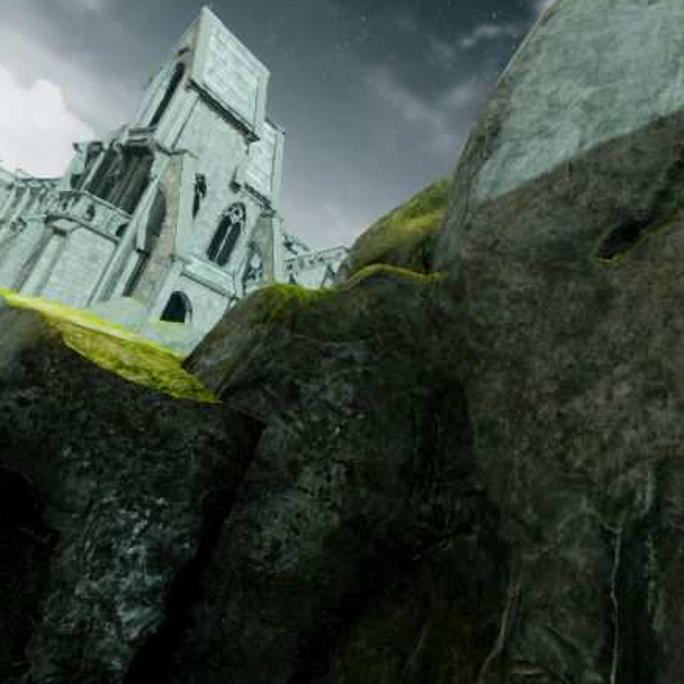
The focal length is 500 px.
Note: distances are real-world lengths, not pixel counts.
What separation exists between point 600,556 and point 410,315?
1469 millimetres

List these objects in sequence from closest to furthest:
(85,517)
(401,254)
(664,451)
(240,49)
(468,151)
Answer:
(664,451) < (85,517) < (468,151) < (401,254) < (240,49)

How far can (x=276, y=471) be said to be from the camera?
2.70 metres

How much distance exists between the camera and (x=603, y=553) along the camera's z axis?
1.92 metres

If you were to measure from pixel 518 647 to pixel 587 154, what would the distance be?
2497mm

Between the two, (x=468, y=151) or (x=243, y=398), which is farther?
(x=468, y=151)

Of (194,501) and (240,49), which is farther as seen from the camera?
(240,49)

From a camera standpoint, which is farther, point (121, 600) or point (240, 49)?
point (240, 49)

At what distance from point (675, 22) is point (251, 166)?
32.2 metres

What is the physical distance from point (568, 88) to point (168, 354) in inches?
127

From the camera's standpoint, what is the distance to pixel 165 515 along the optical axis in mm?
2543

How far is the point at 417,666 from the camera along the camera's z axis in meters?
2.26

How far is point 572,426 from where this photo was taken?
217 centimetres

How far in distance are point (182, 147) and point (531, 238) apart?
29.5 metres

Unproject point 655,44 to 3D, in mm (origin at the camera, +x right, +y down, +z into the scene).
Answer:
(1924, -1828, 2701)

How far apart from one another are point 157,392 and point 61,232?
1037 inches

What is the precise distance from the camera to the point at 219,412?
264 cm

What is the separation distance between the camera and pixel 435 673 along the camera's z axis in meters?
2.20

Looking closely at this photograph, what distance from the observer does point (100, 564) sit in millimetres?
2464

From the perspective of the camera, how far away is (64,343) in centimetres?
249

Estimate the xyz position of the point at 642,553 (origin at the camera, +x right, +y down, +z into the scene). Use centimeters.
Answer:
(116, 80, 191)

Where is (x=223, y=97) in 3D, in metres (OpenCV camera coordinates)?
(-6.93, -14.46, 28.97)

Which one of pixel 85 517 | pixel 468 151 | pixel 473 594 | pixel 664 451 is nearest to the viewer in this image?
pixel 664 451
